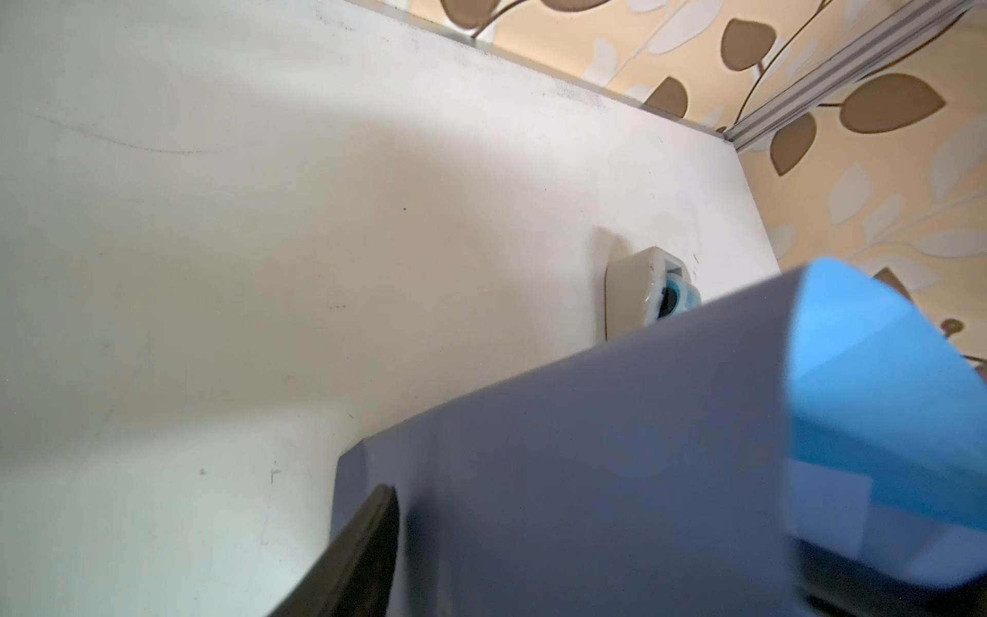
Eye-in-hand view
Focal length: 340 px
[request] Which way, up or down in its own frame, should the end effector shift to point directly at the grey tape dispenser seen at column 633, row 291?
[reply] down
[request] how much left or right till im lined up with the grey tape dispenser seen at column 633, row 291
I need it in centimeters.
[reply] right 12.3 centimetres
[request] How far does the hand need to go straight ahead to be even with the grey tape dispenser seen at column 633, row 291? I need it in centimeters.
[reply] around 20.6 centimetres
